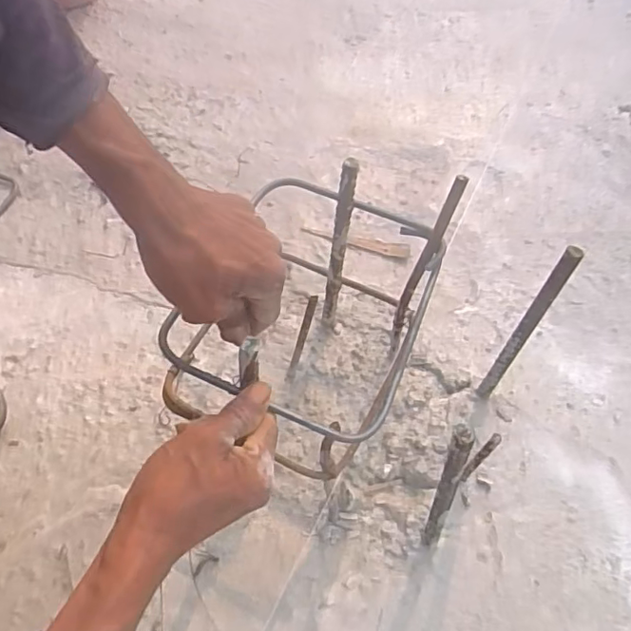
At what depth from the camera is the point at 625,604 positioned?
0.514m

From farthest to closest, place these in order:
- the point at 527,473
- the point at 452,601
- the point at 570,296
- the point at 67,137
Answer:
the point at 570,296 → the point at 527,473 → the point at 452,601 → the point at 67,137

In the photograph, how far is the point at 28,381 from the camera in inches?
23.61

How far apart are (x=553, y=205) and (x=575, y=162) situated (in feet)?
0.405

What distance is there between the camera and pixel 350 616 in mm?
488

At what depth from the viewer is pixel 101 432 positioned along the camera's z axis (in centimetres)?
57.5

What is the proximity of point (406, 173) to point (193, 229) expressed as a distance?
57.8 centimetres

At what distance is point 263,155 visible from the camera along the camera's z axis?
0.841 metres

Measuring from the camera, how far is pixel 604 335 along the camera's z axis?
705 millimetres

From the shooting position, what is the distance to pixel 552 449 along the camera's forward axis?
59.8cm

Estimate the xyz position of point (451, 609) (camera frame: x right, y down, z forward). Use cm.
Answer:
(12.2, 26.4, 49.8)

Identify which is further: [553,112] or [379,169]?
[553,112]

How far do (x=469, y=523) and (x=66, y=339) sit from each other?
0.479m

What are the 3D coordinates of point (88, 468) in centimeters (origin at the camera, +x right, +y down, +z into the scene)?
(-22.4, 15.1, 54.8)

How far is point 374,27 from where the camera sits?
3.806ft

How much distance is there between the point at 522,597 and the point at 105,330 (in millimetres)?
518

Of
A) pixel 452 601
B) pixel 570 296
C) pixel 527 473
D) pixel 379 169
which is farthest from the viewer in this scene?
pixel 379 169

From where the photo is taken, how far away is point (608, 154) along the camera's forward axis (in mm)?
928

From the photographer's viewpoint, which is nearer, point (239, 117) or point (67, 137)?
point (67, 137)

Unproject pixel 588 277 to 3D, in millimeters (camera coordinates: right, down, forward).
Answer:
(374, -53, 759)

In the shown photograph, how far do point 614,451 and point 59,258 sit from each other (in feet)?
2.282

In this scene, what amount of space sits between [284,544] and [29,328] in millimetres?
383
